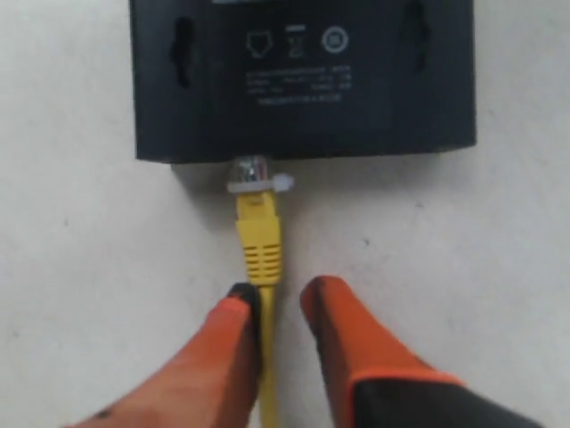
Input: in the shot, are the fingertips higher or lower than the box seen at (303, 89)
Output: Lower.
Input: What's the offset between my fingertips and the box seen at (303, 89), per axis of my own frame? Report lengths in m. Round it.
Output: 0.00 m to the right, 0.06 m up and 0.01 m forward.
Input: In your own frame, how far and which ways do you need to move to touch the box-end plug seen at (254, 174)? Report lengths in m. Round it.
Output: 0.01 m to the left, 0.04 m up and 0.00 m forward.
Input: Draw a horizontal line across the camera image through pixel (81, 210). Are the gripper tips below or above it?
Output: Below.
